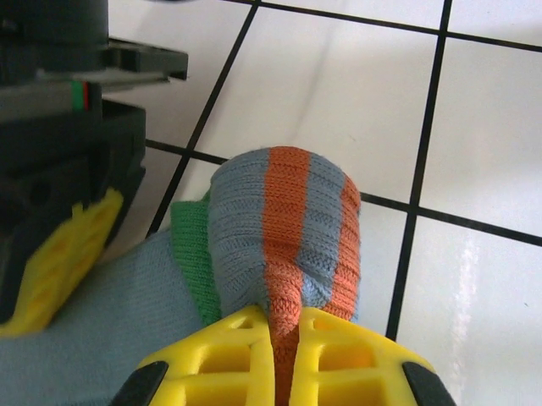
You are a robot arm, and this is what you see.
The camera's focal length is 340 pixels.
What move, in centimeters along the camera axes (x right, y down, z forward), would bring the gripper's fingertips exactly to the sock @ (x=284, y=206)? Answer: 0.3, -3.4, 0.0
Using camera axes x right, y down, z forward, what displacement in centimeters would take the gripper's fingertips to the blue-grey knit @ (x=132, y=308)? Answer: -5.1, 0.3, 2.7
